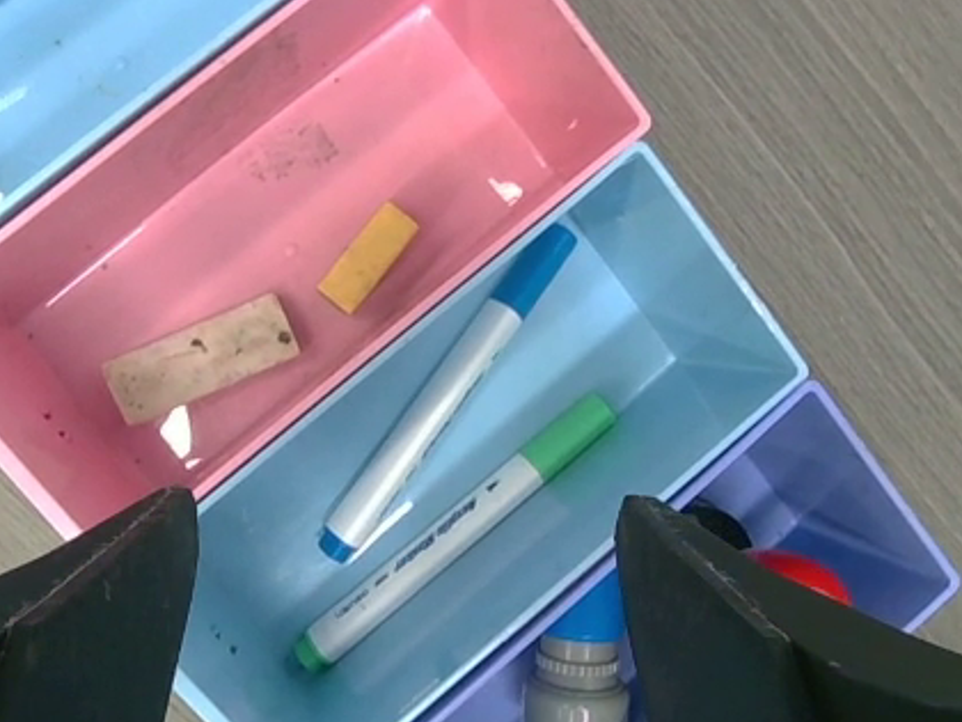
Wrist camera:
lateral offset of the yellow block near (374, 253) from the gripper fingers? Roughly is fine.
=> Close to 1 cm to the left.
What's the approach distance from the fingertips to the yellow block near (374, 253)? Roughly is fine.
=> Estimated 11 cm.
What forward distance along the approach axis separates the fingertips from the blue cap near (516, 287)? Roughly is fine.
=> Still 12 cm.
